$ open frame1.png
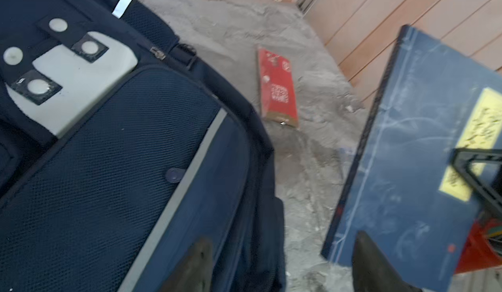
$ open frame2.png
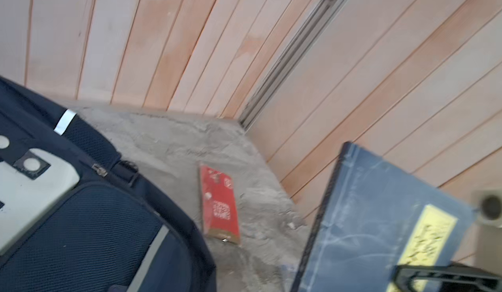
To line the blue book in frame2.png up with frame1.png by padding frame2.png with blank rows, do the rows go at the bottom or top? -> bottom
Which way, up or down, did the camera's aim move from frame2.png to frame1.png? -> down
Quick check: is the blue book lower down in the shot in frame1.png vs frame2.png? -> no
